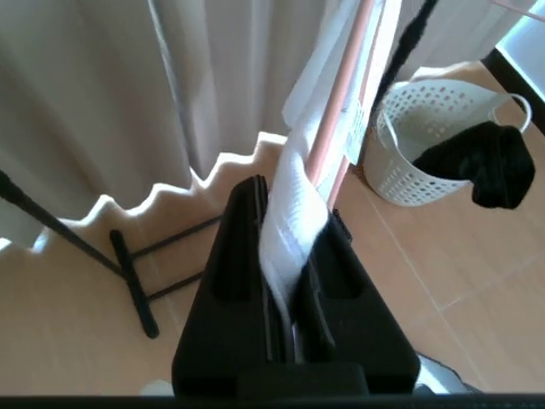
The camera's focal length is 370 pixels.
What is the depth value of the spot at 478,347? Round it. 49 in.
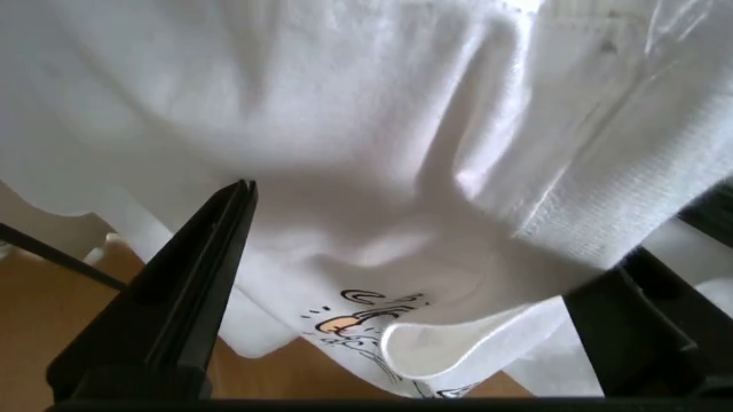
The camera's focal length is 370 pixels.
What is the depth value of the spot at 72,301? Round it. 48 in.
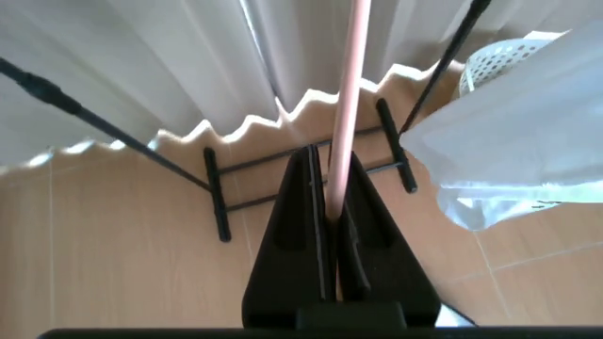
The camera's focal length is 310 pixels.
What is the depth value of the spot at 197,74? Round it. 36 in.
